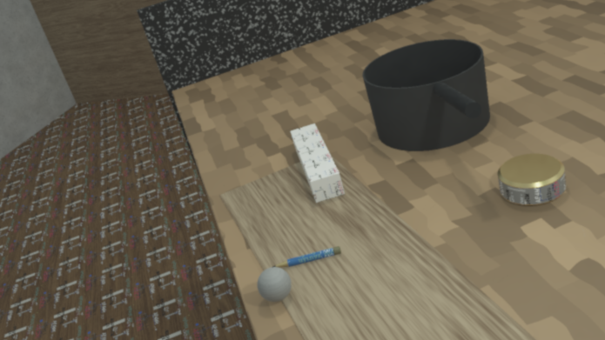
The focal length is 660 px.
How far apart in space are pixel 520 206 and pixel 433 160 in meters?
0.192

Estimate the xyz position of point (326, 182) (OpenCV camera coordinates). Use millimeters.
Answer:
(37, 18, 995)

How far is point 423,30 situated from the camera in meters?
1.583

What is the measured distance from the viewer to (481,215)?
876 millimetres

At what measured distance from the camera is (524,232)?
0.822 meters

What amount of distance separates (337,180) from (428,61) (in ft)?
1.100

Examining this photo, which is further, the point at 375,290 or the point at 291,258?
the point at 291,258

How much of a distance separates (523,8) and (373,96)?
664 mm

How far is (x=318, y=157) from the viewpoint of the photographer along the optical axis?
41.37 inches

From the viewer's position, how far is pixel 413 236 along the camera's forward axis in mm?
872

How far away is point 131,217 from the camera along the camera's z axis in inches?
112.04

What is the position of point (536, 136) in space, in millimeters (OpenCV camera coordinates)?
(362, -53, 1017)

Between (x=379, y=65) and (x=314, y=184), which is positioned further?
(x=379, y=65)

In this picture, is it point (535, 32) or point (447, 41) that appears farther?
point (535, 32)

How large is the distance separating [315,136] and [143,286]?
1456 millimetres

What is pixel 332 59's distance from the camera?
1567 millimetres

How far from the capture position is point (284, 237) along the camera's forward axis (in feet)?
3.109
